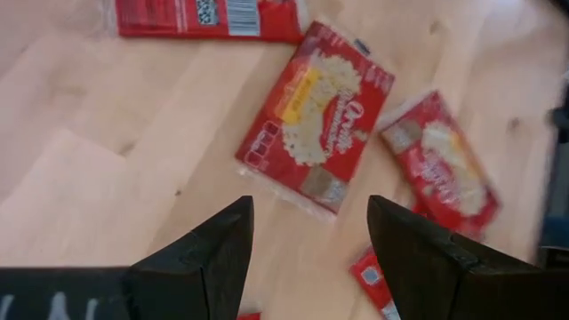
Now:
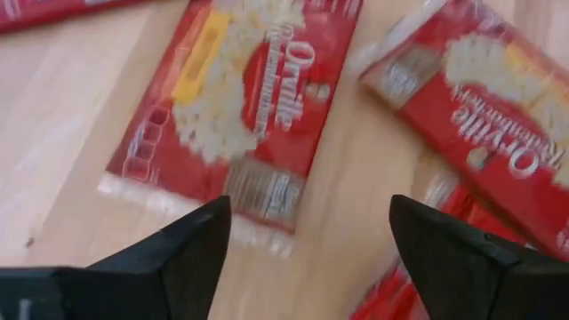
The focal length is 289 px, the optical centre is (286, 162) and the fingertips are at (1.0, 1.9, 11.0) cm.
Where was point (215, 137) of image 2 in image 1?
[304, 150]
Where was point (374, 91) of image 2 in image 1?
[385, 141]
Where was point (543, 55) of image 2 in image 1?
[465, 141]
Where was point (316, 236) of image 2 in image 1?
[344, 218]
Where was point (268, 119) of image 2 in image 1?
[333, 146]
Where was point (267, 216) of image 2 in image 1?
[325, 203]
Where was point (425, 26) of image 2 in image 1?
[415, 109]
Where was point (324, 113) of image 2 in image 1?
[361, 149]
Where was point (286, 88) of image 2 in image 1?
[343, 129]
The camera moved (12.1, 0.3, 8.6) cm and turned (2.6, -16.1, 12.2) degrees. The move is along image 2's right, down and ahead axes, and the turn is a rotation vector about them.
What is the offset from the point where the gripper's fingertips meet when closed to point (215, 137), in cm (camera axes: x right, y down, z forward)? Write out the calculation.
Same point in image 1: (304, 150)
Lens distortion: small
Corrected for the turn = (304, 150) rotated by (-2.6, 16.1, -12.2) degrees = (387, 150)
Shift in x = 387 - 215 = 172 px
Pixels from centre = 387 - 286 = 101 px
Depth = (focal length × move right - pixels from centre × move ahead) / shift = (289 × 12.1 - 101 × 8.6) / 172 = (3496.9 - 868.6) / 172 = 2628.3 / 172 = 15.3 cm
Right of the camera = (x - centre x) × depth / focal length = (215 - 286) × 15.3 / 289 = -3.8 cm
Down from the camera = (y - centre y) × depth / focal length = (137 - 162) × 15.3 / 289 = -1.3 cm
Offset = (right, down, depth) - fingertips = (-3.8, -1.3, 15.3) - (1.0, 1.9, 11.0) = (-4.8, -3.2, 4.3) cm
Between the fingers? no
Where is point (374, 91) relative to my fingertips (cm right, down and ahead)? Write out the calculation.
Same point in image 1: (385, 141)
Lens distortion: small
Corrected for the turn = (385, 141) rotated by (-2.6, 16.1, -12.2) degrees = (480, 119)
Shift in x = 480 - 374 = 106 px
Pixels from centre = 480 - 286 = 194 px
Depth = (focal length × move right - pixels from centre × move ahead) / shift = (289 × 12.1 - 194 × 8.6) / 106 = (3496.9 - 1668.4) / 106 = 1828.5 / 106 = 17.2 cm
Right of the camera = (x - centre x) × depth / focal length = (374 - 286) × 17.2 / 289 = 5.2 cm
Down from the camera = (y - centre y) × depth / focal length = (91 - 162) × 17.2 / 289 = -4.2 cm
Offset = (right, down, depth) - fingertips = (5.2, -4.2, 17.2) - (1.0, 1.9, 11.0) = (4.2, -6.1, 6.2) cm
Between the fingers? no
